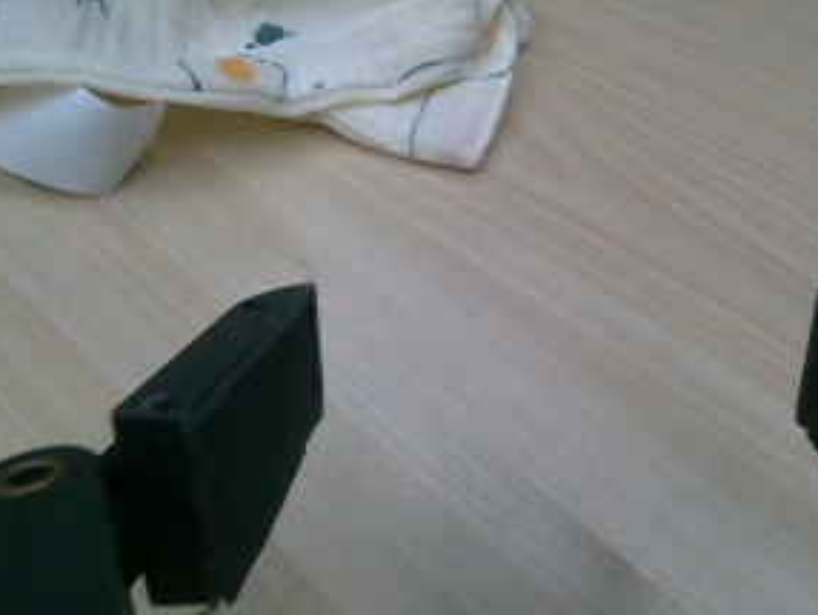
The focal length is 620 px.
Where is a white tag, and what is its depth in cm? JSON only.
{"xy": [50, 138], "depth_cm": 15.4}
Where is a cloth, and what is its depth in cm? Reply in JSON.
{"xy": [238, 15], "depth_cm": 19.7}
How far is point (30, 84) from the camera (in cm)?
15.0
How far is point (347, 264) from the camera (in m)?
0.164
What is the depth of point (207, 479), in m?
0.063
